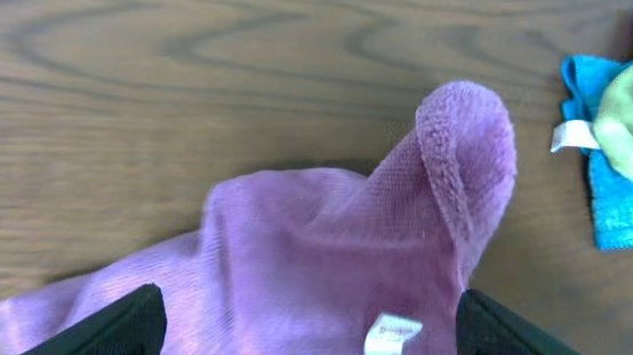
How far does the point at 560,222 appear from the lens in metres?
0.26

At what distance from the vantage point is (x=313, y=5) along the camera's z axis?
1.002ft

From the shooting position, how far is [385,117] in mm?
274

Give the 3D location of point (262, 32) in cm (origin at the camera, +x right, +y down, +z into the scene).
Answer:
(-4.2, -11.3, 28.7)

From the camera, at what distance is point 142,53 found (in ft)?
0.87

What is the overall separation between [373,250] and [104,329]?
0.465ft

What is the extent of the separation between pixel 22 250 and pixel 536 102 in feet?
1.22

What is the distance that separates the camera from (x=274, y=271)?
18.7 cm

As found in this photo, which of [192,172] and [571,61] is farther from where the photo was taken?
[571,61]

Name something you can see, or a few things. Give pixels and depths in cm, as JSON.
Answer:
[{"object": "white tag", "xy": [389, 343], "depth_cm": 17.7}]

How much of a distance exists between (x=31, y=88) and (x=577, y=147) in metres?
0.40

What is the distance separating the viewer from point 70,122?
0.24m

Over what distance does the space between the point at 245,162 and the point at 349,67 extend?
0.11 metres

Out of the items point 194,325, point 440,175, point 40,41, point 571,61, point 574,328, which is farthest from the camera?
point 571,61

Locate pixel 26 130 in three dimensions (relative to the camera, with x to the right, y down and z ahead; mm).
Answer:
(-185, -30, 230)

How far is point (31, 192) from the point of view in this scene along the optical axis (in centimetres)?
21.6

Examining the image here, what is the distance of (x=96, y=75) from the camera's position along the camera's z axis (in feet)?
0.83

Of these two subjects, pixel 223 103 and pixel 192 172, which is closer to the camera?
pixel 192 172
